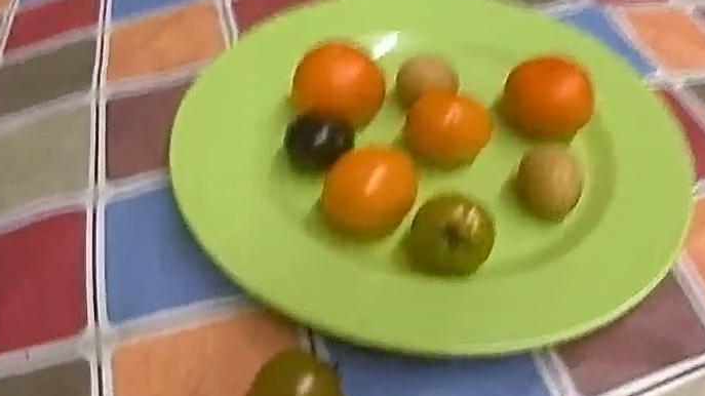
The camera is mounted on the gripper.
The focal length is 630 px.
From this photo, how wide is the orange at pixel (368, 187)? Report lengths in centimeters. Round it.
3
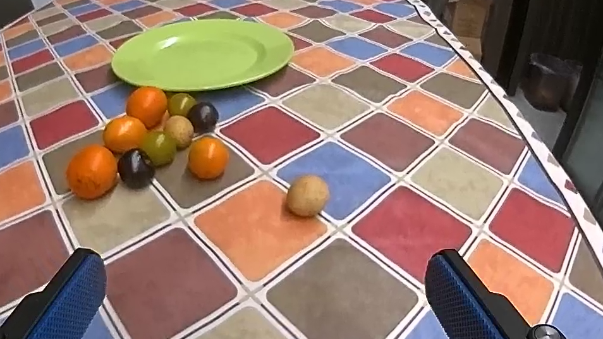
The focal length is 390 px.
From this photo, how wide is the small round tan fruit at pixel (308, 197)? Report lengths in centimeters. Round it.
3
